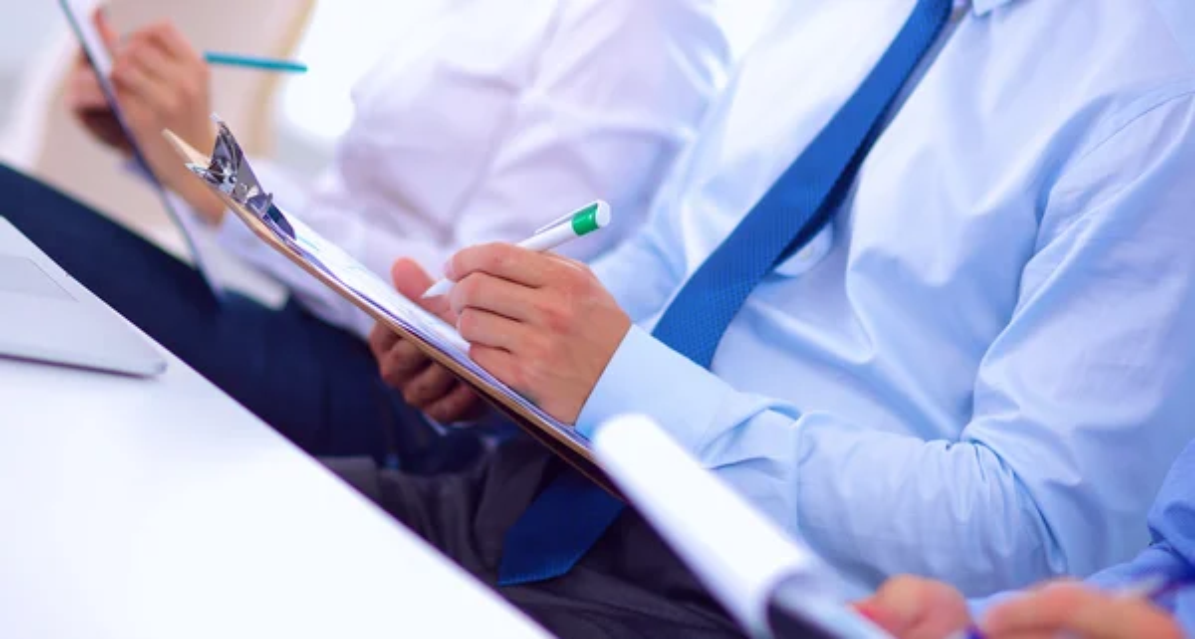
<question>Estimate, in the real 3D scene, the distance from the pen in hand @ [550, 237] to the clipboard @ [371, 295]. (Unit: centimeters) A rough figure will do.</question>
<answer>Straight-line distance, the pen in hand @ [550, 237] to the clipboard @ [371, 295]: 12 cm.</answer>
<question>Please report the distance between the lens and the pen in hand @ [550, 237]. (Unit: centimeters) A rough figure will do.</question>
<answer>Judging by eye, the pen in hand @ [550, 237] is 102 cm from the camera.</answer>
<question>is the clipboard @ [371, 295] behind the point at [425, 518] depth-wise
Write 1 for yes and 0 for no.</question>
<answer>0</answer>
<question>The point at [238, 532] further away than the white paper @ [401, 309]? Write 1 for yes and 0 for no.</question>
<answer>0</answer>
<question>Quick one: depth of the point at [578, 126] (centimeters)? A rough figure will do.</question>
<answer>From the lens, the point at [578, 126] is about 142 cm away.</answer>
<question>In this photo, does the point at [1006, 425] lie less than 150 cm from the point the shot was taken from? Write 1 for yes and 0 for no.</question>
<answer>1</answer>
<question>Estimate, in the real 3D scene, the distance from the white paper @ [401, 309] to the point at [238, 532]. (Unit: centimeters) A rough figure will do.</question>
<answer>The distance separating the white paper @ [401, 309] and the point at [238, 532] is roughly 23 cm.</answer>
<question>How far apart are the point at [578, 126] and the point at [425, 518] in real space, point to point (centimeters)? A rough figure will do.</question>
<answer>The point at [578, 126] and the point at [425, 518] sit about 39 cm from each other.</answer>
